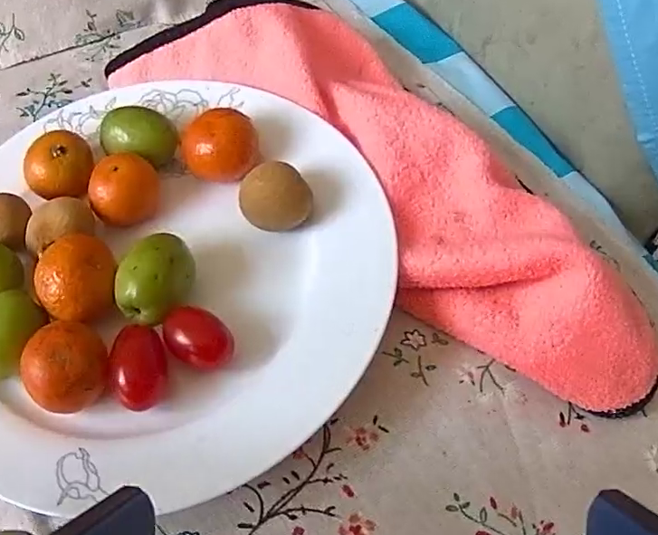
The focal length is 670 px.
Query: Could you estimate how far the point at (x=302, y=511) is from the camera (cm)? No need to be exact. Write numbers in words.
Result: twenty-one centimetres
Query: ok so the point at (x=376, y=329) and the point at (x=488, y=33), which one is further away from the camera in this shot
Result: the point at (x=488, y=33)
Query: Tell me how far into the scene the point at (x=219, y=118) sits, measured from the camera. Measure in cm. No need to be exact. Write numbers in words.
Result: twenty-seven centimetres
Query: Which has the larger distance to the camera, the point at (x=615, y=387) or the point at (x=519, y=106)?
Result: the point at (x=519, y=106)
